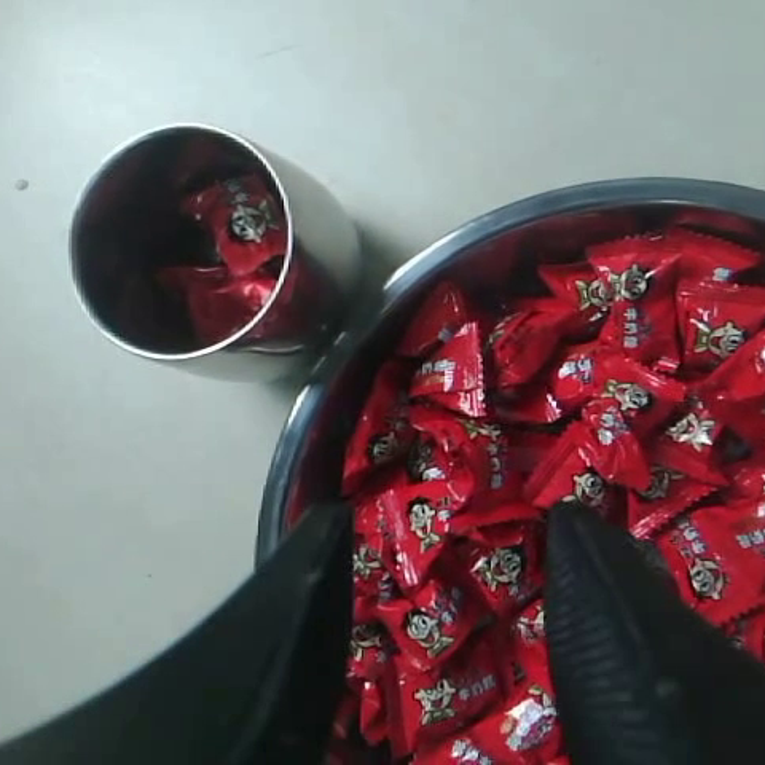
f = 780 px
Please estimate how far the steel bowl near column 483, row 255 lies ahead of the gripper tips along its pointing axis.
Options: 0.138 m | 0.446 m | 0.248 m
0.138 m

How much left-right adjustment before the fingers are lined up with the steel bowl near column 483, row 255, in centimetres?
1.1 cm right

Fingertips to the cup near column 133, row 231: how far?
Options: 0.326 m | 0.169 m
0.169 m

